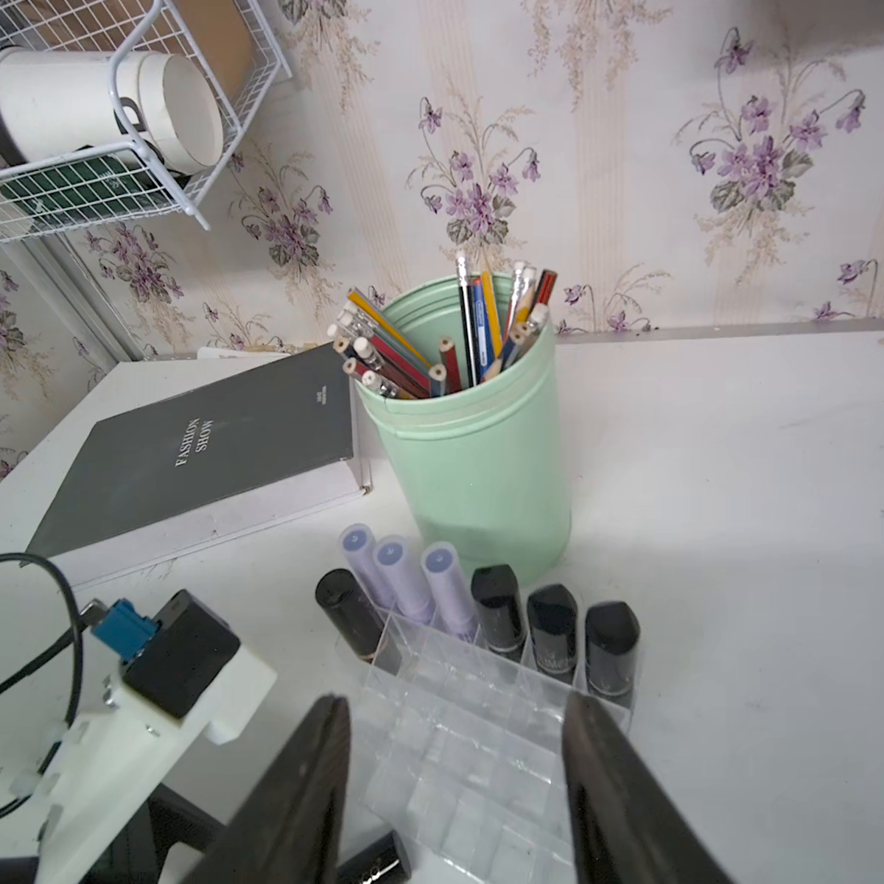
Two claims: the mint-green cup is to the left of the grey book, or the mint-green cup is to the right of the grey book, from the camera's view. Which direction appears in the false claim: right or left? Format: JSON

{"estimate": "left"}

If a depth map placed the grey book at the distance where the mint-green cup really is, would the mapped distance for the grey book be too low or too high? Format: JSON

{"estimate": "too low"}

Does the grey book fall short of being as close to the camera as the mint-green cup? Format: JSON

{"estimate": "yes"}

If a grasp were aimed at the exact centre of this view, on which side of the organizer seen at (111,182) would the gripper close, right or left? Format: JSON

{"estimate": "right"}

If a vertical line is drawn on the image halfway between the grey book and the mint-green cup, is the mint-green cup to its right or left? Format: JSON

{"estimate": "right"}

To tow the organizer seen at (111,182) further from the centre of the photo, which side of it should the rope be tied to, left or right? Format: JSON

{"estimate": "left"}

